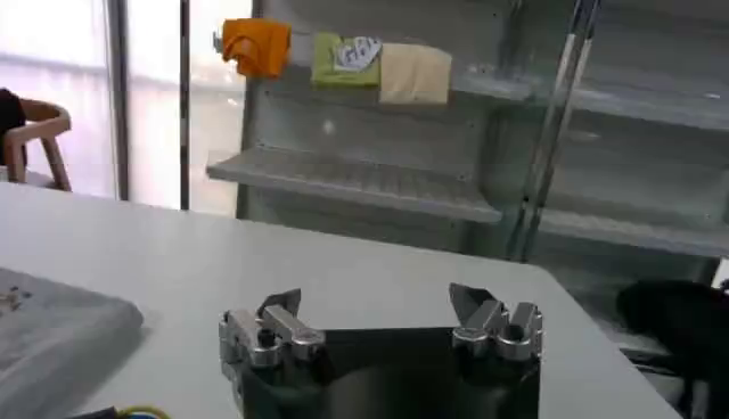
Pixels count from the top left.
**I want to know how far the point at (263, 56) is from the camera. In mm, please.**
Roughly 1029 millimetres.

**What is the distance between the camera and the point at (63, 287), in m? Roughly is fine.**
About 0.33 metres.

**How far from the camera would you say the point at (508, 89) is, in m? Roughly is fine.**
Around 1.06 metres.

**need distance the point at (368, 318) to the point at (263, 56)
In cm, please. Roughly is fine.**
approx 88 centimetres

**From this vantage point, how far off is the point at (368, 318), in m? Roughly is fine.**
0.41 metres.

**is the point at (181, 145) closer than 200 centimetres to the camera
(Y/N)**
Y

